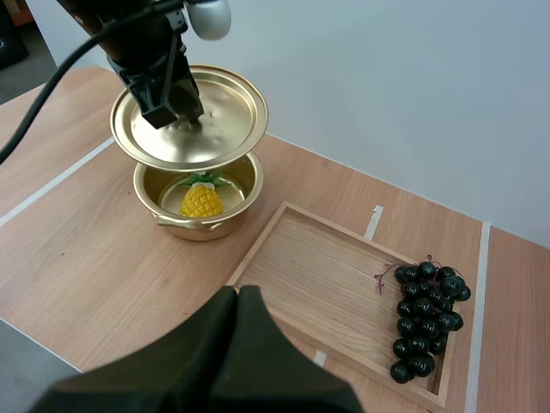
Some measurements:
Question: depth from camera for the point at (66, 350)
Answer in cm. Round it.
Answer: 35 centimetres from the camera.

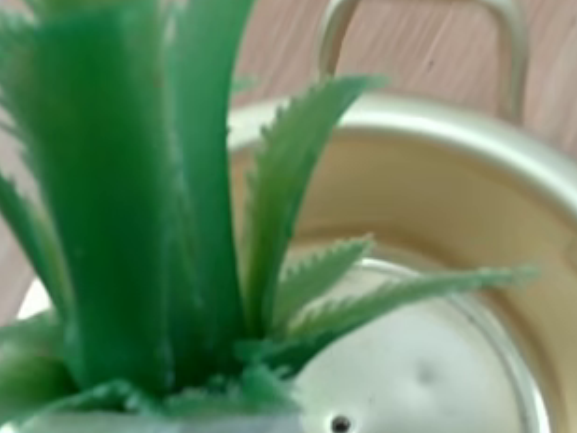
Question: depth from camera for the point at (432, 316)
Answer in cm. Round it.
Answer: 23 centimetres from the camera.

